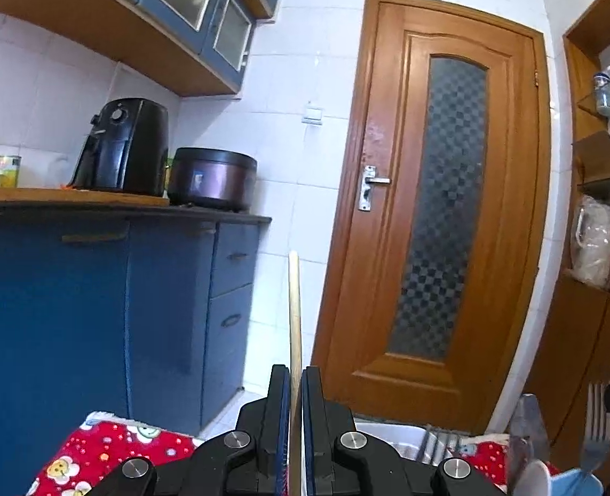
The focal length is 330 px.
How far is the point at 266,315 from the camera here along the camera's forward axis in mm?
1366

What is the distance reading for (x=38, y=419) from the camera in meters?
0.350

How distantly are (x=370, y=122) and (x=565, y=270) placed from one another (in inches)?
37.20

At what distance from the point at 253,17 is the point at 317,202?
3.083ft

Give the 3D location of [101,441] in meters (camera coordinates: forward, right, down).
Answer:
(0.246, -0.209, 0.190)

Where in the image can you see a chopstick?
(295,351)

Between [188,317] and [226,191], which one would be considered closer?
[188,317]

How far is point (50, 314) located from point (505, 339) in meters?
1.473

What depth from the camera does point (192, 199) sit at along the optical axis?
3.442 feet

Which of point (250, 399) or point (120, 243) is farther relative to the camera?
point (250, 399)

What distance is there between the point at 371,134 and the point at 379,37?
48.3 centimetres

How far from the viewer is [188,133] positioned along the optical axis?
4.568ft

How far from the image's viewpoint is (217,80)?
117.9 cm

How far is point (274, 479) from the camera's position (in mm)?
62

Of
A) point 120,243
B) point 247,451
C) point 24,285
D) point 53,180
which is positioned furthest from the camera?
point 53,180

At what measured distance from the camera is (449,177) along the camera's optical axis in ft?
3.926

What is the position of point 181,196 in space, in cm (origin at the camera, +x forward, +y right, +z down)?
(105.3, -41.3, -18.0)

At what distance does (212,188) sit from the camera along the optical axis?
41.61 inches
